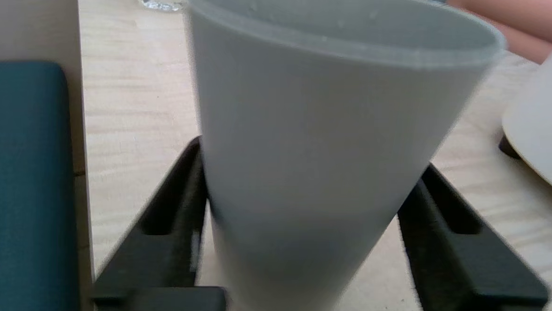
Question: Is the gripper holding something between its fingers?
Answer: Yes, there is an object between its two fingers.

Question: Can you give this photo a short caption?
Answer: Gripper around a grey cup above a pale wooden surface

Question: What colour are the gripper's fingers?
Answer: The gripper's fingers are black.

Question: Determine whether the point at (507, 225) or the cup at (324, 147) is closer to the camera.
Answer: the cup at (324, 147)

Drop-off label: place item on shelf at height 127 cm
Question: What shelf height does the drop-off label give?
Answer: 127 cm

Question: What's the distance from my viewpoint to the point at (497, 257) in inches? A rough figure will do.
Answer: 3in

